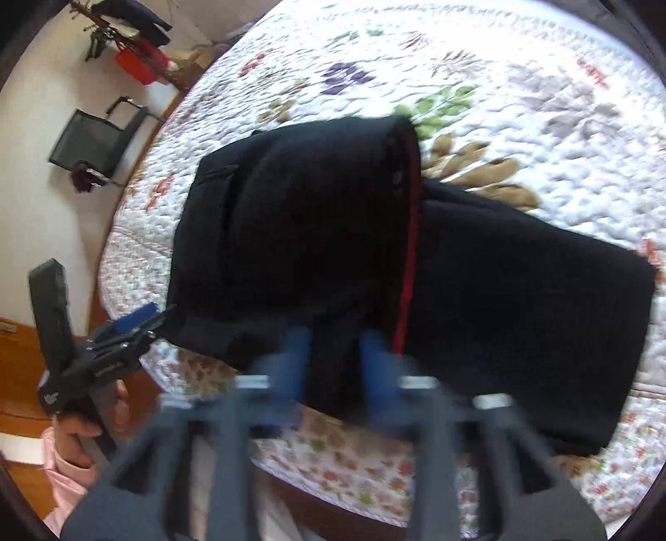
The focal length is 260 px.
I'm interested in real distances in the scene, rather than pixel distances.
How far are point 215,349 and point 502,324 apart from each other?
0.21 metres

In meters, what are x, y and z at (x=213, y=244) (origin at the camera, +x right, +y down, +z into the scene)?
(-0.086, -0.021, 0.169)

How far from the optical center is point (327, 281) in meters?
0.15

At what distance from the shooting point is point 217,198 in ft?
0.55

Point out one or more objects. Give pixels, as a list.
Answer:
- red-trimmed waistband [410, 233]
- red bag [137, 63]
- black chair [96, 146]

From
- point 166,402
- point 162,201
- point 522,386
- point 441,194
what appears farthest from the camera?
point 162,201

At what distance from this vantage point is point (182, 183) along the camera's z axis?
0.32 meters

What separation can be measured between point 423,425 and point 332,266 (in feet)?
0.33

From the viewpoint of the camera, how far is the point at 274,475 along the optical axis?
0.577 ft

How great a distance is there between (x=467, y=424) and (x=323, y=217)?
11.7 centimetres

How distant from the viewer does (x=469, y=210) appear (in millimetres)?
161

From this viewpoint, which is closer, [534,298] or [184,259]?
[534,298]

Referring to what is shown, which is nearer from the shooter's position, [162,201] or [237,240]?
[237,240]

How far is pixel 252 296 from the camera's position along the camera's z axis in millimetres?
166

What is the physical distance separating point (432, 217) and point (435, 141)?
0.08m

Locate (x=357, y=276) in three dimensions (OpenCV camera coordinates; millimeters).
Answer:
(13, 2, 146)

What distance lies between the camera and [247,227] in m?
0.15

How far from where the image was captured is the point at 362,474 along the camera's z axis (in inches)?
5.94
